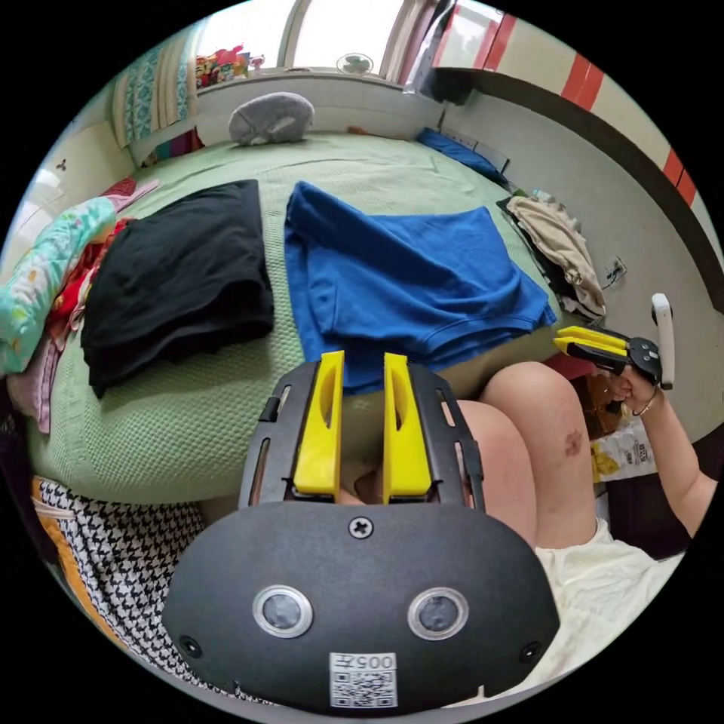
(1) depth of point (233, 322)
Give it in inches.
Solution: 8.3 in
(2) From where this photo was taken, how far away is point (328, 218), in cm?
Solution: 28.6 cm
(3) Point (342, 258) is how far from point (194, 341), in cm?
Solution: 24.4 cm
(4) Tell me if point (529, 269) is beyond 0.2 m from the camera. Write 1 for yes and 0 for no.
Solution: 1
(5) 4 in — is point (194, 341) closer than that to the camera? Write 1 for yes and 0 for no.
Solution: 0
